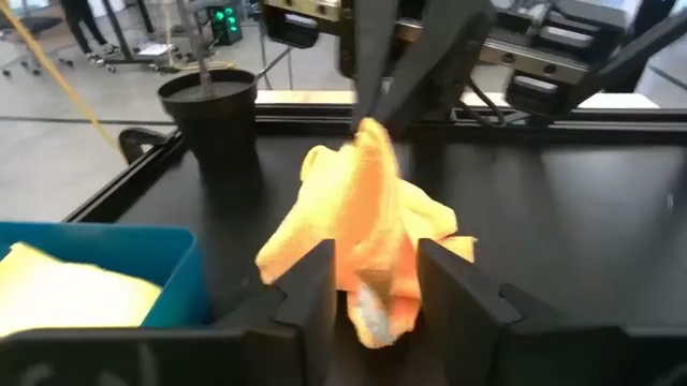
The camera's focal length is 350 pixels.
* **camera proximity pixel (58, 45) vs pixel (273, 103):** Pixel (273, 103).
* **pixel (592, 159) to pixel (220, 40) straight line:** 4.642 m.
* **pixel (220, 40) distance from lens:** 4.250 m.
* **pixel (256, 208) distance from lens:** 0.390 m.
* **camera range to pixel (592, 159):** 0.440 m.
